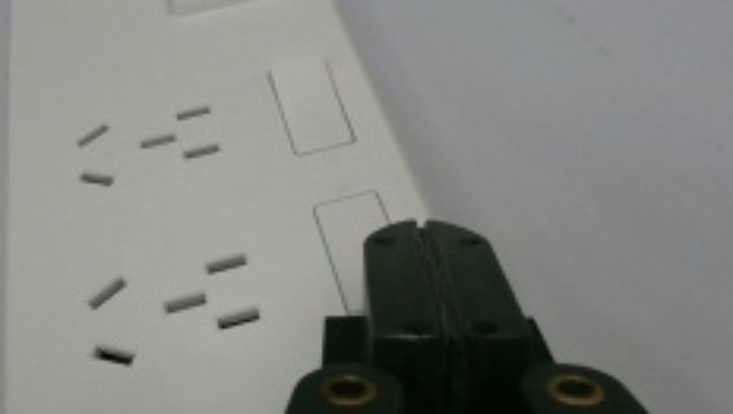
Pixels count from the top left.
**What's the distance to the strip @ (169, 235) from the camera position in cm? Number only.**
13.8

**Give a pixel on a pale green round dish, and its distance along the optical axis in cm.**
Not found.

